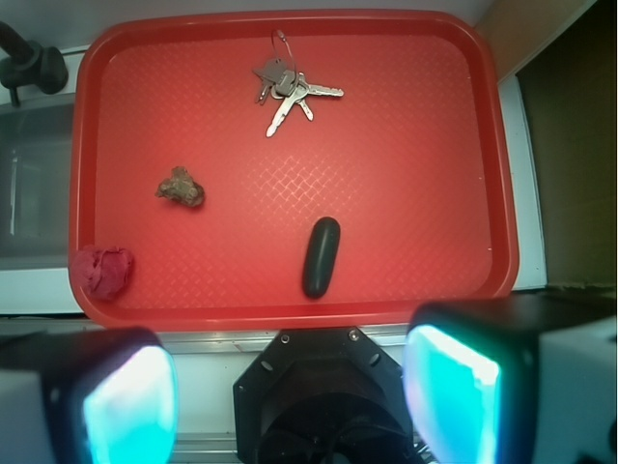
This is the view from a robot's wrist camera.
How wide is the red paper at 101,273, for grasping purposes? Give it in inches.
1.8
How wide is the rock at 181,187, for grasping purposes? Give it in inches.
1.4
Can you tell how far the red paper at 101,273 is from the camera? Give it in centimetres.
25.1
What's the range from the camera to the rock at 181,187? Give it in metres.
0.268
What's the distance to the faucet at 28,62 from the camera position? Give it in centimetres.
28.3
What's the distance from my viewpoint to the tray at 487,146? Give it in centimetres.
29.5
